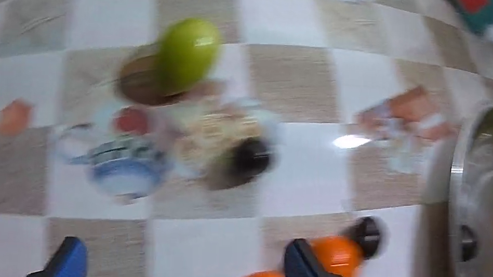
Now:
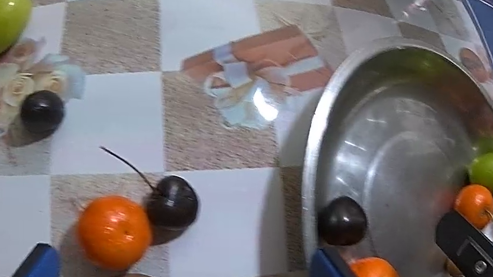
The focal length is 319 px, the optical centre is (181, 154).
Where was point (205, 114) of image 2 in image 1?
[376, 162]
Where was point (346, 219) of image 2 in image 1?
[467, 241]
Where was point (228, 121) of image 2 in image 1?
[391, 168]
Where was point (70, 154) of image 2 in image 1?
[276, 198]
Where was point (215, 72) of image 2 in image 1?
[380, 126]
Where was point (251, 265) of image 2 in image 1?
out of view
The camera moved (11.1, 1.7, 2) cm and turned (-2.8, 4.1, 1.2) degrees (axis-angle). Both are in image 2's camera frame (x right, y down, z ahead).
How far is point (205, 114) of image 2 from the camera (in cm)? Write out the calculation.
Match in image 1: (376, 162)
Lens distortion: too large to triangulate
Depth ≈ 18.7 cm
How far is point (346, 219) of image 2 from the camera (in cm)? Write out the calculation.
Match in image 1: (467, 241)
Lens distortion: too large to triangulate
Depth ≈ 15.6 cm
